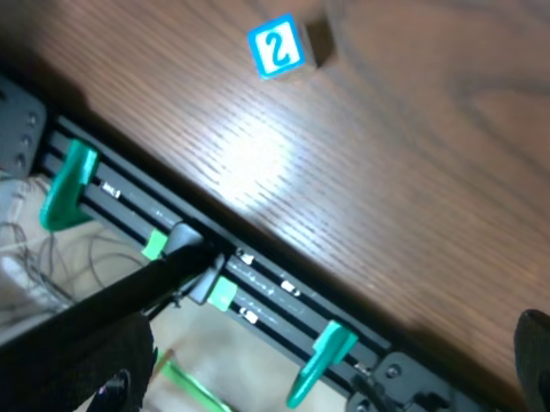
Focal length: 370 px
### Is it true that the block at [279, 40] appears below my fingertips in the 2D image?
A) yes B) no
B) no

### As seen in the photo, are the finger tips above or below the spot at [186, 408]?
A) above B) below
A) above

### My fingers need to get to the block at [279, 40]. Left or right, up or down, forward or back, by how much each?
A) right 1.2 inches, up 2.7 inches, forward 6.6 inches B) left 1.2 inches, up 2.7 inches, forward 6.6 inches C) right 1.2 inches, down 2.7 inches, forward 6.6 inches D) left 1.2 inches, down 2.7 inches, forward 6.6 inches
B) left 1.2 inches, up 2.7 inches, forward 6.6 inches

